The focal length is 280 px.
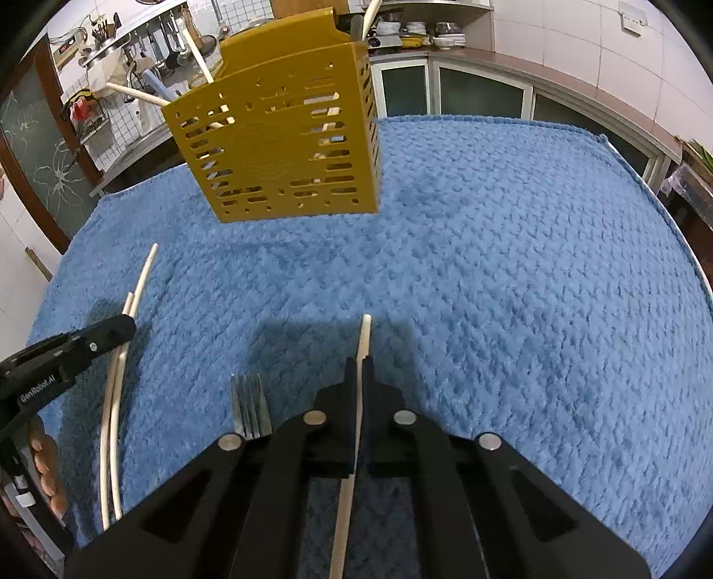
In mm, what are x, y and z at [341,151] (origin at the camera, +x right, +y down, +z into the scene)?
(-10, -96, 168)

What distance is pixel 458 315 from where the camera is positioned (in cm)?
14.8

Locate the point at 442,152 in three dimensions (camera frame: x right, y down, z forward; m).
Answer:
(0.089, -0.146, 0.251)

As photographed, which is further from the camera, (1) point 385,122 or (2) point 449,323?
(1) point 385,122

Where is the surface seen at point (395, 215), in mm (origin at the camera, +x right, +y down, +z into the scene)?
(30, -59, 202)

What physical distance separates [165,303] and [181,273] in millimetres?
31

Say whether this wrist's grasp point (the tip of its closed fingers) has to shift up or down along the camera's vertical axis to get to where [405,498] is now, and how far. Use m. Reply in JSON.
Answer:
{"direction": "down", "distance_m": 0.058}

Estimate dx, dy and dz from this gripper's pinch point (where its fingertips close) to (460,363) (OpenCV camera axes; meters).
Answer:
(0.053, 0.000, 0.004)

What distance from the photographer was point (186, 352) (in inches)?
6.28

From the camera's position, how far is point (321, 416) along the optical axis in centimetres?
8.0

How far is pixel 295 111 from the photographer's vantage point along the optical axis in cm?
14.4

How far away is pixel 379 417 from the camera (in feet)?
0.276

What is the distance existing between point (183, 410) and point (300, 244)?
0.470ft

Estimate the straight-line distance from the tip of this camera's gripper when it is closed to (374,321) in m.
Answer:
0.033

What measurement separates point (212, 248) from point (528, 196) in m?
0.283

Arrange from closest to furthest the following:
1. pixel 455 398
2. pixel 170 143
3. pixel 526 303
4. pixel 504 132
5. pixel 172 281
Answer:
pixel 455 398
pixel 526 303
pixel 172 281
pixel 504 132
pixel 170 143

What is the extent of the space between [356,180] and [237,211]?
0.371 feet

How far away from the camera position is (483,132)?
27.6 cm

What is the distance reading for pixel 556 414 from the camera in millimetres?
105

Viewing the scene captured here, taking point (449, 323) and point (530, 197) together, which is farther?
point (530, 197)

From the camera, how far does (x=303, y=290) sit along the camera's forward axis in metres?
0.174

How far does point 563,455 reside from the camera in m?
0.091

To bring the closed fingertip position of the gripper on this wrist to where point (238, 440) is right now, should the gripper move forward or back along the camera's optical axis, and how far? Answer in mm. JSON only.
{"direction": "back", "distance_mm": 63}

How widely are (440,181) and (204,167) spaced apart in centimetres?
20.6

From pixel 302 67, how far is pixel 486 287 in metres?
0.174

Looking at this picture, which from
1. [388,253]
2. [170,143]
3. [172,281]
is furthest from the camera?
[170,143]

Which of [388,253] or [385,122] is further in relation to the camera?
[385,122]
